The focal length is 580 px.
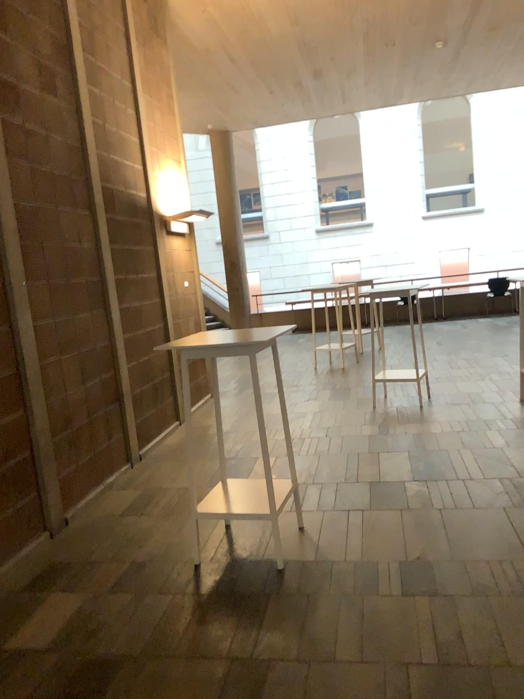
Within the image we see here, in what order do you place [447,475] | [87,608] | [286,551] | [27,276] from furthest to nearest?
[447,475], [27,276], [286,551], [87,608]

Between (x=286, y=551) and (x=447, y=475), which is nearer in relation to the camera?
(x=286, y=551)

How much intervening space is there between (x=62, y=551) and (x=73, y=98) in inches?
129

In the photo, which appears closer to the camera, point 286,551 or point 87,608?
point 87,608

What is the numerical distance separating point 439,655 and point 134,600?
142 centimetres

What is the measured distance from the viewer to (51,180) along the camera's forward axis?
394cm

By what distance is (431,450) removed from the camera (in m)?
4.39

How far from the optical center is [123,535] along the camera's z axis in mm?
3488

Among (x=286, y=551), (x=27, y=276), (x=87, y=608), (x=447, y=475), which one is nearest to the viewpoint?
(x=87, y=608)

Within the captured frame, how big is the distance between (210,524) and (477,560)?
1383mm

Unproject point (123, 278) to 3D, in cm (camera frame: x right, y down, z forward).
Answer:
(-121, -59, 497)

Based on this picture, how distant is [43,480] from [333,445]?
90.0 inches

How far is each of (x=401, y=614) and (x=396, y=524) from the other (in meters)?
0.85

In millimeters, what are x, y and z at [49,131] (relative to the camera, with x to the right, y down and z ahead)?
(-1474, -1490, 3973)

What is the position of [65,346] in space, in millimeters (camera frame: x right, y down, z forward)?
(-1344, -5, 3924)

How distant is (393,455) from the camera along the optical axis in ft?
14.3

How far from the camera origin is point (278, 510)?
117 inches

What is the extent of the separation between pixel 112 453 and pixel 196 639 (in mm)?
2293

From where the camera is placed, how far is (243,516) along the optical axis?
301cm

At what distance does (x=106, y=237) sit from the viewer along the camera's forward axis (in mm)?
4688

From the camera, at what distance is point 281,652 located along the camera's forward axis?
7.48ft

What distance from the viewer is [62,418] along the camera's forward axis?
3.81m
